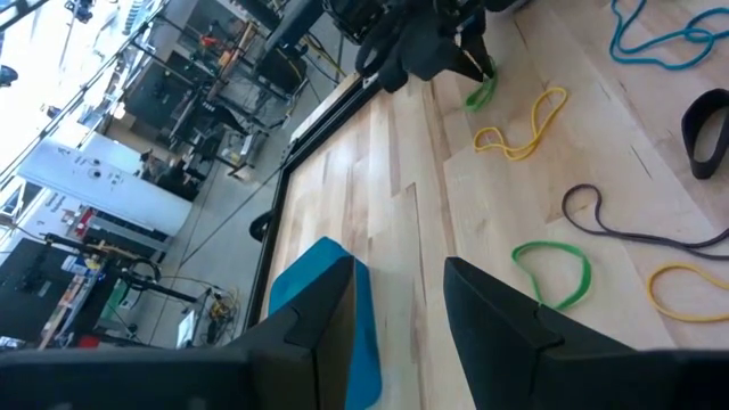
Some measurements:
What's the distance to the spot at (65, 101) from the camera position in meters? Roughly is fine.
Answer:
About 4.36 m.
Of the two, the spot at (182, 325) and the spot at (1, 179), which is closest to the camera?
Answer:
The spot at (182, 325) is the nearer one.
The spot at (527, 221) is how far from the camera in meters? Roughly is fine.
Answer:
About 0.32 m from the camera.
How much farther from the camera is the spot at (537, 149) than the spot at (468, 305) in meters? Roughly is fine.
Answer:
It's 0.26 m farther away.
